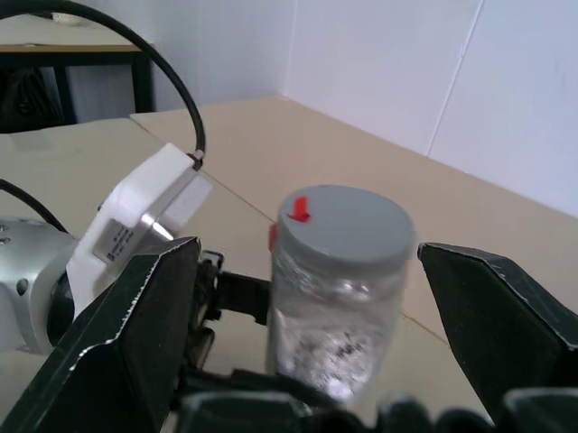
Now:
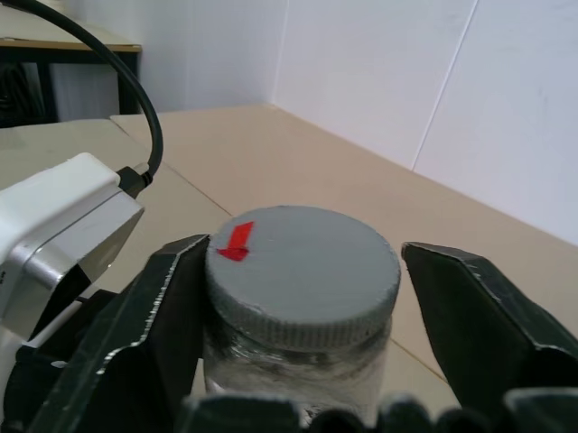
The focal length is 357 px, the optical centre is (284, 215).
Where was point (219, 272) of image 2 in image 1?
moved
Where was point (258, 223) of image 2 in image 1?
moved
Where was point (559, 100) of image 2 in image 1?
[575, 79]
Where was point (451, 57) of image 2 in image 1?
[462, 41]
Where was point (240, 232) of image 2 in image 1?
moved
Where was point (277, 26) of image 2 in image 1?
[287, 19]
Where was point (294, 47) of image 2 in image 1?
[305, 39]
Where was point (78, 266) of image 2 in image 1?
moved
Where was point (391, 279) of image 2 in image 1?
moved
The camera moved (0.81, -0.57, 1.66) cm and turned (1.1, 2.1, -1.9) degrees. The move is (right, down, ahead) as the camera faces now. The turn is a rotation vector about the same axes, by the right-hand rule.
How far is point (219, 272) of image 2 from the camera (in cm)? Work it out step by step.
In image 1: it moved, so can't triangulate
Depth ≈ 7.6 cm
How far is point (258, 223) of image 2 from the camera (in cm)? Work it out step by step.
In image 1: it moved, so can't triangulate
Depth ≈ 9.4 cm
